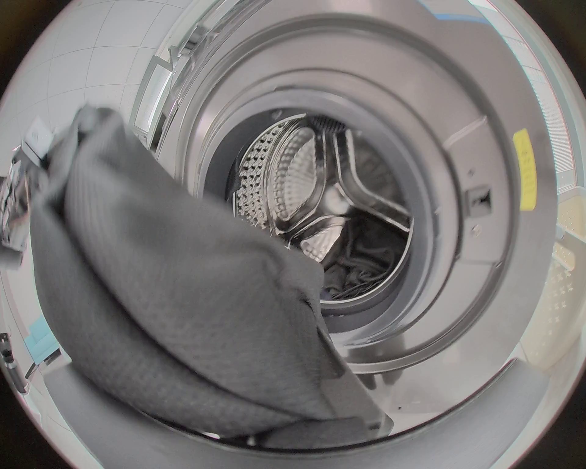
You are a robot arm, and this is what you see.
Depth estimate for the spot at pixel (410,299), please. 12.1 centimetres.
Say the depth of the spot at pixel (257,101). 12.5 centimetres.
Which is the more distant of the spot at pixel (336,165) and the spot at pixel (233,192)? The spot at pixel (336,165).
Quick one: depth of the spot at pixel (403,182)? 9.7 centimetres.
Check which of the spot at pixel (178,134) and the spot at pixel (345,172) is farther from the camera. The spot at pixel (345,172).
In three-dimensional space, how far apart are the spot at pixel (257,101) and the spot at pixel (403,182)? 15.1 centimetres.
Taking depth into account, what's the distance between the spot at pixel (178,134) and the spot at pixel (410,299)? 39.1 centimetres.
